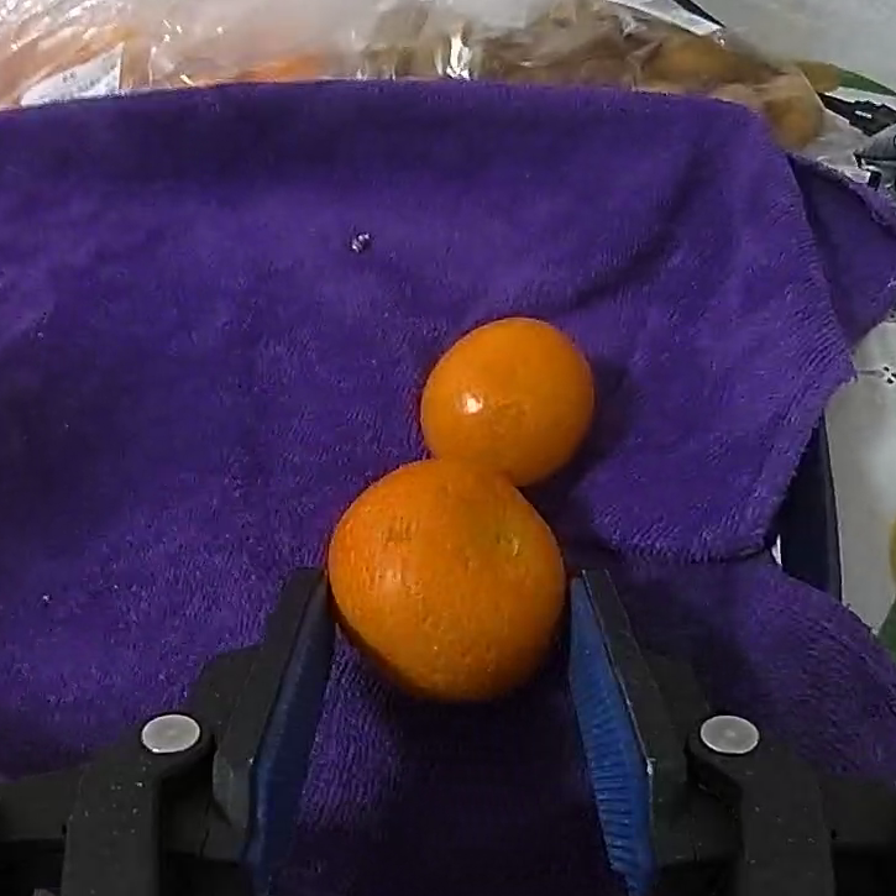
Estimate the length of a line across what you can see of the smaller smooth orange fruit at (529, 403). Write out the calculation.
Real size ≈ 3.2 cm
Opposite edges: (432, 370), (591, 424)
Apparent size = √((591 − 432)² + (424 − 370)²) = 168 px
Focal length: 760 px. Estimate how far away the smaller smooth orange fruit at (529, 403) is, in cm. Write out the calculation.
Depth = focal length × real size ÷ apparent size = 760 × 3.2 ÷ 168 = 14.5 cm
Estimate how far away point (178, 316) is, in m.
0.198
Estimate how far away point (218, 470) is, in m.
0.162
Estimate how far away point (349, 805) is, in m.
0.112
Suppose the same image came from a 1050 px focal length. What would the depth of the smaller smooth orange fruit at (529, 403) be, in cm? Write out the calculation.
Depth = focal length × real size ÷ apparent size = 1050 × 3.2 ÷ 168 = 20.0 cm
